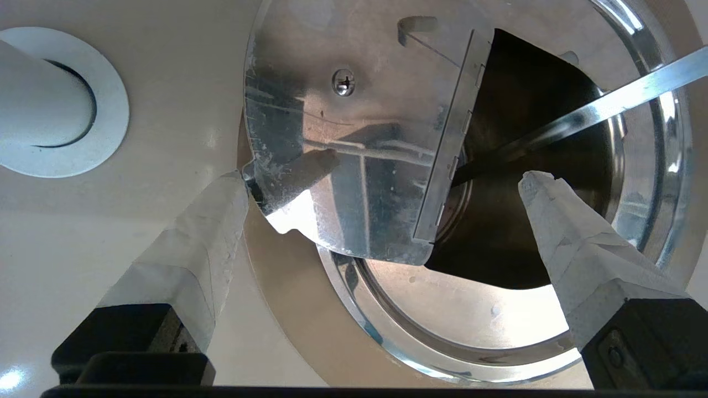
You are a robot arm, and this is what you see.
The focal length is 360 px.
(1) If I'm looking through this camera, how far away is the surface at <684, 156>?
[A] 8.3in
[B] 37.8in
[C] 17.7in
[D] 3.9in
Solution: A
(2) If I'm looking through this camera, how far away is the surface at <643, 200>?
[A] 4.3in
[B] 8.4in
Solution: B
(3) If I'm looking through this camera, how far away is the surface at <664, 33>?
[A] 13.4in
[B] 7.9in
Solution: B
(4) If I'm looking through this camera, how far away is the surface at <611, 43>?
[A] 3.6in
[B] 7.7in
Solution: B
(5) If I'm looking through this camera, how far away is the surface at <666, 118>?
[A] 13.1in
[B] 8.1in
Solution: B
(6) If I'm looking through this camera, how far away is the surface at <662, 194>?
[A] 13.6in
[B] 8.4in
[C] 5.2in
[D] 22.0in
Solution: B
